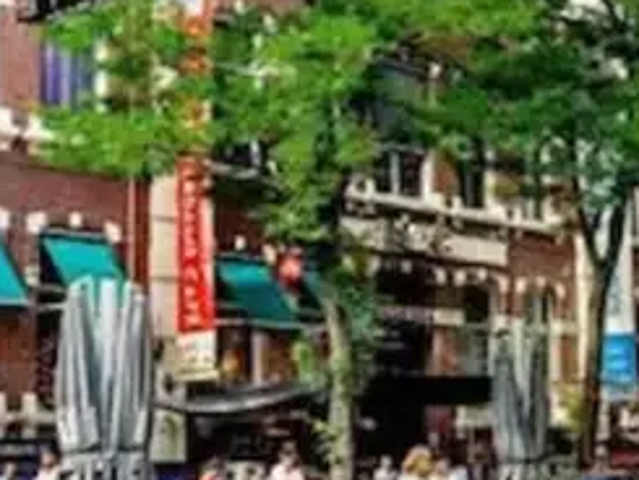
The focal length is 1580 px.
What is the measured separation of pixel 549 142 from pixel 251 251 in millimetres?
5758

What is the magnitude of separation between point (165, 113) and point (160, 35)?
1097 millimetres

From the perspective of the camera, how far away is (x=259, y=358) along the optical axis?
26.7 metres

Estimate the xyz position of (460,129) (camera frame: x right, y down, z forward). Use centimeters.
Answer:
(213, -168, 2386)

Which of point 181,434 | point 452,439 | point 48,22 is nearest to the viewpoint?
point 48,22

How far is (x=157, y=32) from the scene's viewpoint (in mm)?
22176

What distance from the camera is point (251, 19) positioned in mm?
22836

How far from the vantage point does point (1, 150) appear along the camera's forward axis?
78.2 ft

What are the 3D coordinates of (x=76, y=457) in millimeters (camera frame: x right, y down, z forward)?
(-2636, 2381, 17704)

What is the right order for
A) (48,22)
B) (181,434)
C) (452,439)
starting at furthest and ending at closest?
(452,439) > (181,434) > (48,22)

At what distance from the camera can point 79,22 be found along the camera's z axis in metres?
21.8

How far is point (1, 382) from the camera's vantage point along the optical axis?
915 inches

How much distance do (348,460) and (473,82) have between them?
6.00m

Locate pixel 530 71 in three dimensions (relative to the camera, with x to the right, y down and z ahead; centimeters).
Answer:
(316, -252, 2347)

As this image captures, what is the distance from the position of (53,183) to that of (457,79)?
6.48 meters

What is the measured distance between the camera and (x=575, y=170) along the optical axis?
2403cm

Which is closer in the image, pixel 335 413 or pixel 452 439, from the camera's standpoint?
pixel 335 413

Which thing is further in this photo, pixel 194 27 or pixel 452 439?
pixel 452 439

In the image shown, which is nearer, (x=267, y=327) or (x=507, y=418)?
(x=507, y=418)

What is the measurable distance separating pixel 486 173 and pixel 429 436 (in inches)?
211

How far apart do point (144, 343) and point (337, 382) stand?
18.6 ft

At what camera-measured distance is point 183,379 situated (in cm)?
2477

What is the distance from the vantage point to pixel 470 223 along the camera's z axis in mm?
31293
